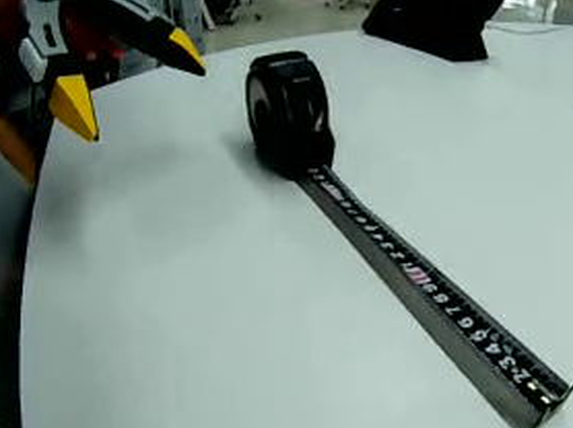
- the camera and the case located at <289, 110> less than 60cm apart?
- Yes
- the camera and the point at <417, 313> less than 30cm apart?
- Yes
- the camera and the point at <532, 54> less than 120cm apart?
- Yes
